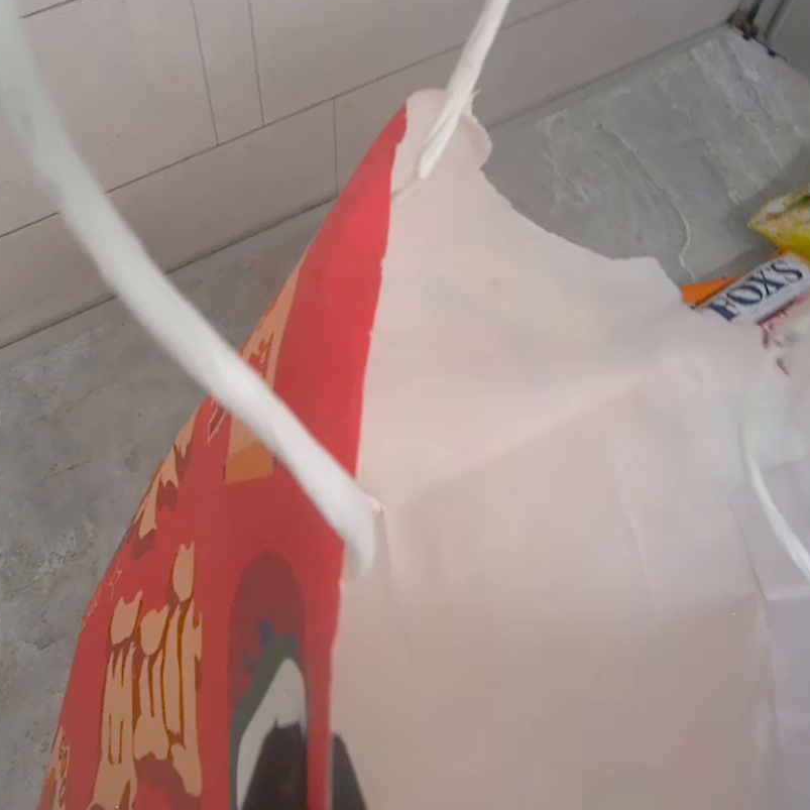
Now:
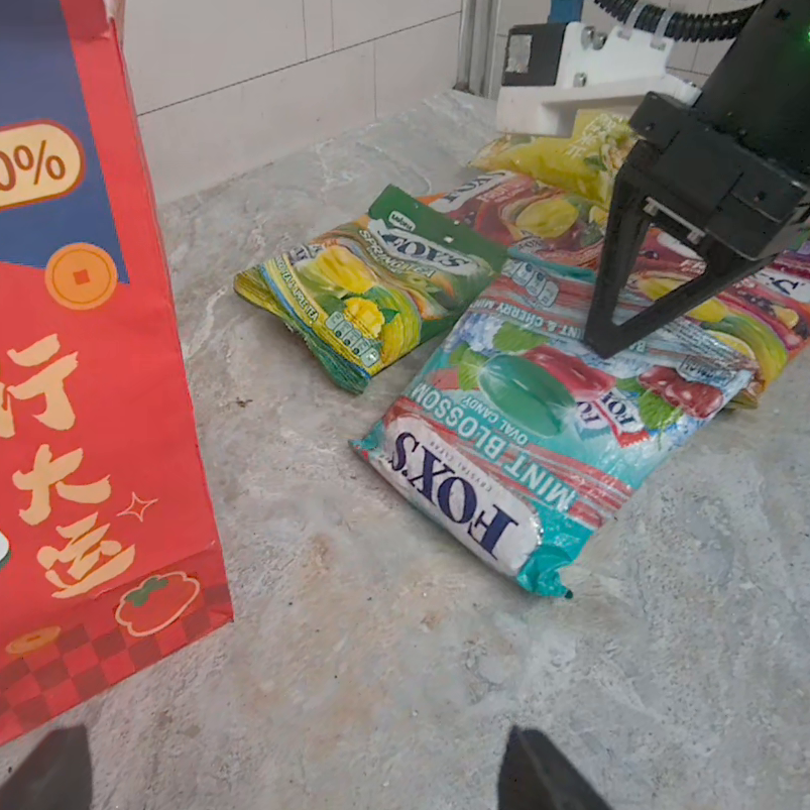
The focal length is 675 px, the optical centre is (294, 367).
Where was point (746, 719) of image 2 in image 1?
out of view
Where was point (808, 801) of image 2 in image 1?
out of view
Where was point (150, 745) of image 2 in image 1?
out of view
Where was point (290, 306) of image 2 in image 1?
hidden
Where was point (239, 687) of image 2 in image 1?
out of view
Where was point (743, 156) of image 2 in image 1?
out of view
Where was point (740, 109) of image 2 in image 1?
moved
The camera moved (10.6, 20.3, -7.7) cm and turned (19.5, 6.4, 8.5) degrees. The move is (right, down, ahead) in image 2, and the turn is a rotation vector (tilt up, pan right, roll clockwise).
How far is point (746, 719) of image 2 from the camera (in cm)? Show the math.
Match in image 1: out of view, so can't triangulate
Depth by eye ≈ 25.6 cm
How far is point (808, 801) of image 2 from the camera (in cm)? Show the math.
Match in image 1: out of view, so can't triangulate
Depth by eye ≈ 23.5 cm
